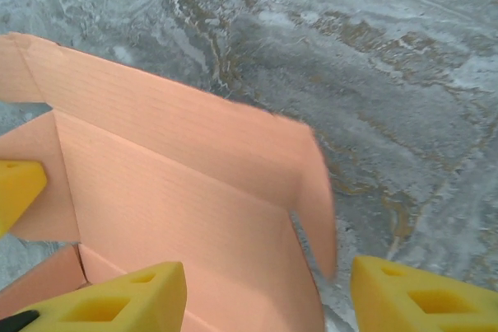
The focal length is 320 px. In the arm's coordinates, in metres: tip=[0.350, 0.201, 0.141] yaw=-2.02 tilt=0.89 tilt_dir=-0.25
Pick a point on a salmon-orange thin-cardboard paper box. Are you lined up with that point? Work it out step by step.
Salmon-orange thin-cardboard paper box: pixel (165, 170)
Spot straight below the gripper: (314, 285)
Offset right in the picture ≈ -0.051 m
Offset up in the picture ≈ 0.045 m
Picture right, in the arm's axes = (cos(yaw), sin(yaw)) = (cos(-2.02), sin(-2.02)) = (-0.434, -0.901)
Picture up, in the arm's axes = (-sin(yaw), cos(yaw)) = (0.901, -0.434)
Move = offset right · picture right + offset up · picture up = -0.051 · (-0.434, -0.901) + 0.045 · (0.901, -0.434) = (0.063, 0.026) m
Target = tip + move = (0.350, 0.201) + (0.063, 0.026) = (0.413, 0.227) m
Distance to move = √(0.063² + 0.026²) = 0.068 m
Lined up (within 0.02 m)? 0.068 ≥ 0.02, so no
